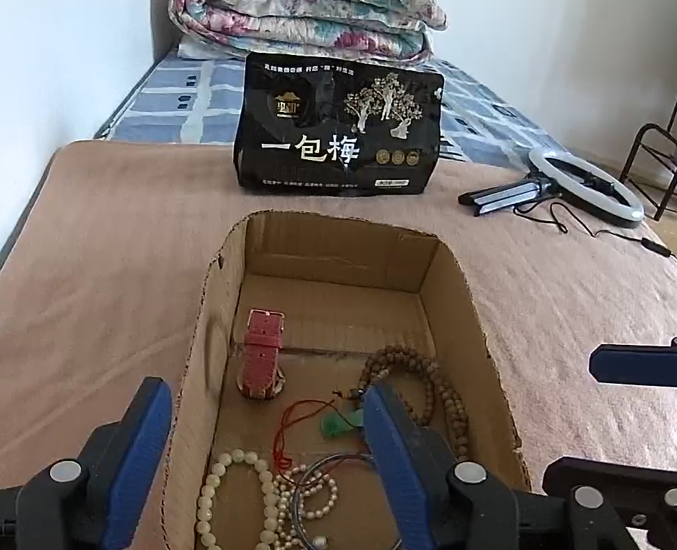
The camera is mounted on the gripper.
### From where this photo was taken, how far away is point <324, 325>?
32.2 centimetres

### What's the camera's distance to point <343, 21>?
99.1 centimetres

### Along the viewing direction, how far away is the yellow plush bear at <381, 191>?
yellow plush bear not found

